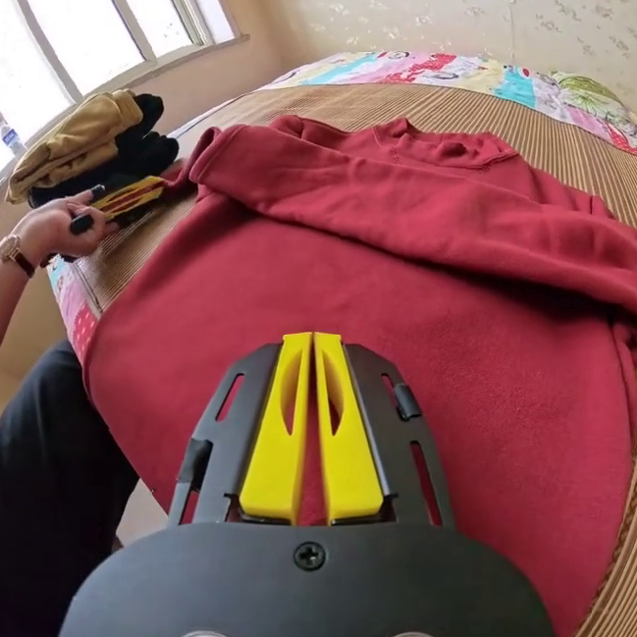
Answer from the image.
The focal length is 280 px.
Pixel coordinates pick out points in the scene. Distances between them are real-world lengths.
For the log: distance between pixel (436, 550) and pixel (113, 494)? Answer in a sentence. The estimated distance from pixel (113, 494) to pixel (436, 550) is 425 millimetres.
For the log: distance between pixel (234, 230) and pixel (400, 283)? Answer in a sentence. The estimated distance from pixel (400, 283) to pixel (234, 230) is 189 millimetres.
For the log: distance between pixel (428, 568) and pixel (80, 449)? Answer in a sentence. The estimated distance from pixel (80, 449) to pixel (428, 568) is 403 millimetres.
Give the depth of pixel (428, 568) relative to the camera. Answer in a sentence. Seen from the camera, pixel (428, 568) lies at a depth of 37 millimetres.
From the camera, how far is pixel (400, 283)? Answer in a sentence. Pixel (400, 283) is at a depth of 210 millimetres.
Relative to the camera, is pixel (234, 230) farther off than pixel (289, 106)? Nope
